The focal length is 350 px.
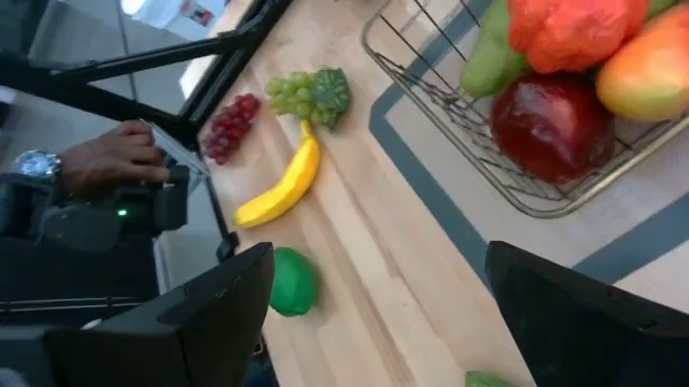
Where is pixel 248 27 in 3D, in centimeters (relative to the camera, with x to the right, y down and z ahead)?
(-16.5, -28.5, 58.4)

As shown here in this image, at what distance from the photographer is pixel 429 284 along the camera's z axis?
34.7 cm

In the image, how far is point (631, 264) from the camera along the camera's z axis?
0.254 meters

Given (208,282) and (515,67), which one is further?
(515,67)

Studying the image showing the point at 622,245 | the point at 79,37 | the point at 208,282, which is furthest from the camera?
the point at 79,37

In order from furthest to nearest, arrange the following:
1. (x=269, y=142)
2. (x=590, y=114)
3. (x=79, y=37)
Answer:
(x=79, y=37) > (x=269, y=142) > (x=590, y=114)

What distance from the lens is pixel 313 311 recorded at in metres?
0.431

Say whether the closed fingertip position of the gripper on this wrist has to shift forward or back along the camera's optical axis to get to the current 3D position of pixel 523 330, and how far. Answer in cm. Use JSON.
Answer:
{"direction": "back", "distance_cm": 2.2}

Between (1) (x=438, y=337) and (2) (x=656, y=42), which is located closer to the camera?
(2) (x=656, y=42)

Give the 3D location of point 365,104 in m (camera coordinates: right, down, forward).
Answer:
(0.025, -0.115, 0.439)

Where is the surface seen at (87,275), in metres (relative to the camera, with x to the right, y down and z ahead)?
(-1.477, 0.458, 1.969)

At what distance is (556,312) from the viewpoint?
7.5 cm

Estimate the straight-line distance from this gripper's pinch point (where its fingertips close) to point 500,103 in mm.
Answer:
211

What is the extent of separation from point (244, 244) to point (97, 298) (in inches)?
76.37

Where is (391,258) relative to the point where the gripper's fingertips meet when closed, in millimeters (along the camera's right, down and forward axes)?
(39, 50, 269)

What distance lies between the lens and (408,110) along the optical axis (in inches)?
15.66

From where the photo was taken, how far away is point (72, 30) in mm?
4731

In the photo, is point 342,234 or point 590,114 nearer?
point 590,114

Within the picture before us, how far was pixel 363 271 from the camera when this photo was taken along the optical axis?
0.397m

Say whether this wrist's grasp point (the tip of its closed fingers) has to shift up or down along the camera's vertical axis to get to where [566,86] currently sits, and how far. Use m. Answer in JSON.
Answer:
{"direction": "up", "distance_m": 0.093}

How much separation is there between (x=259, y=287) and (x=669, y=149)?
0.310 m

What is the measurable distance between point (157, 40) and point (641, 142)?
353.4 cm

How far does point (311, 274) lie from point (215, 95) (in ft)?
1.369

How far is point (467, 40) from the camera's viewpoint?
0.367 metres

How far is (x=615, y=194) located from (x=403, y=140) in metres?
0.202

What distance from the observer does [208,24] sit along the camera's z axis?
2.084 meters

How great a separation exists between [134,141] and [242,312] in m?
0.383
